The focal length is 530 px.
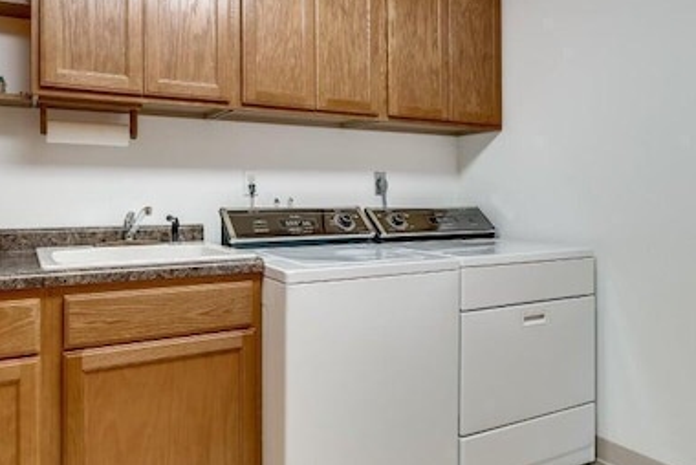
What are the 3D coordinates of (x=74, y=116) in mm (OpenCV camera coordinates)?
(-1026, -435, 1864)

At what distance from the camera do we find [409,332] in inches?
72.8

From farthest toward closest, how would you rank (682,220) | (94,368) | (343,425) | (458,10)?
(458,10) → (682,220) → (343,425) → (94,368)

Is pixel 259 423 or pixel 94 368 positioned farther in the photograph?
pixel 259 423

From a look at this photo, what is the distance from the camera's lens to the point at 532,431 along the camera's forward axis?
7.24 feet

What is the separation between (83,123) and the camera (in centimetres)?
188

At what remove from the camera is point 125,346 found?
151cm

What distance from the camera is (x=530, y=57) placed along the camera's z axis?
260cm

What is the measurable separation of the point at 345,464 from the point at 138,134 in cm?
141

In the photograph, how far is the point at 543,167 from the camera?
2.60 meters

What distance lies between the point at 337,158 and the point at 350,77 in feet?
1.58

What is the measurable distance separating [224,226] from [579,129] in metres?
1.59

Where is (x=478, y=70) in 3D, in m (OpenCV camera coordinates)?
(0.63, -0.81, 2.65)

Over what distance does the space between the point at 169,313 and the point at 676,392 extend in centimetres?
186

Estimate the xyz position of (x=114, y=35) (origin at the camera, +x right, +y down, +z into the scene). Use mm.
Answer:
(-790, -665, 1670)

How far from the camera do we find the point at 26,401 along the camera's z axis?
1.39m

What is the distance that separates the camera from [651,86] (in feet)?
7.07

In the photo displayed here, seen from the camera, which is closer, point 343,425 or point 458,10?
point 343,425

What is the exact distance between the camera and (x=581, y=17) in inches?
93.3

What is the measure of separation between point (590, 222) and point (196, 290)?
1702 millimetres

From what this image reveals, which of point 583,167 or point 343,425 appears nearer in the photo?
point 343,425

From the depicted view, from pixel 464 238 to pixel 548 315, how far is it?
2.02 ft

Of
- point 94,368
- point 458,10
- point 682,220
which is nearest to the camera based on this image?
point 94,368
